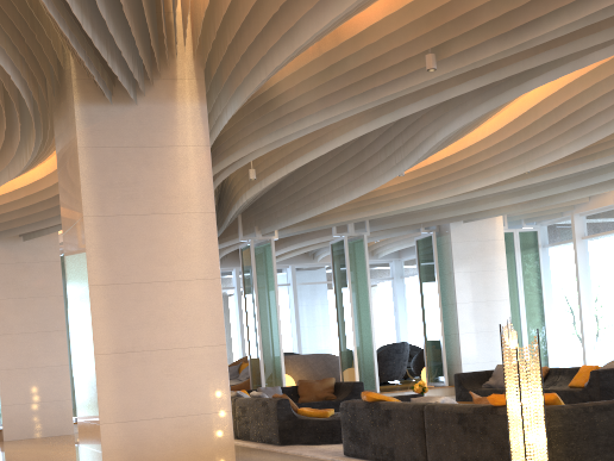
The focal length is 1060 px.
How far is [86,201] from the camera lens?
9.52m

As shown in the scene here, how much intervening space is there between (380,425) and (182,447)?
1.87 meters

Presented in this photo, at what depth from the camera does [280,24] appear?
8435 mm

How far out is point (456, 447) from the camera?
8555mm

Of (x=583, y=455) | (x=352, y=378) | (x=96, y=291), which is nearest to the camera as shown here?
(x=583, y=455)

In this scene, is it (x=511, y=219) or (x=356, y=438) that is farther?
(x=511, y=219)

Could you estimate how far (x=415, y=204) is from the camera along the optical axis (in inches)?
729

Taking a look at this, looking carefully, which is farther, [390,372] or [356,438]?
[390,372]

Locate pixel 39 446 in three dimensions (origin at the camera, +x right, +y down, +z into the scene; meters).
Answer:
(-4.19, 3.36, 16.13)

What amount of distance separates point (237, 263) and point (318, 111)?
16647 mm

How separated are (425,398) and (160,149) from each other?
336 cm

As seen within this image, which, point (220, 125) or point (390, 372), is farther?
point (390, 372)

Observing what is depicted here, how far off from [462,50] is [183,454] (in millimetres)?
4337

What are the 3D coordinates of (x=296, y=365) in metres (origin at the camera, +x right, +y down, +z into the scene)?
(-0.22, 3.00, 23.46)

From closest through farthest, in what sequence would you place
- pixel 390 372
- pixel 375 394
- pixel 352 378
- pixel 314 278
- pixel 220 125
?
pixel 375 394 < pixel 220 125 < pixel 352 378 < pixel 390 372 < pixel 314 278

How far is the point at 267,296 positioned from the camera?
2101 centimetres

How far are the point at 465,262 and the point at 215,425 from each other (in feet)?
42.5

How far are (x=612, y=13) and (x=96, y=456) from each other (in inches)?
226

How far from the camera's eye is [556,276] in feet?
75.6

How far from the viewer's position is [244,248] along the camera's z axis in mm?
21148

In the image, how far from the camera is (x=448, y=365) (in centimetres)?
2207

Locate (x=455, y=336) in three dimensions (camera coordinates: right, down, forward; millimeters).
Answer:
(3039, 2182, 21759)

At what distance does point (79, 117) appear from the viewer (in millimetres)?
9604
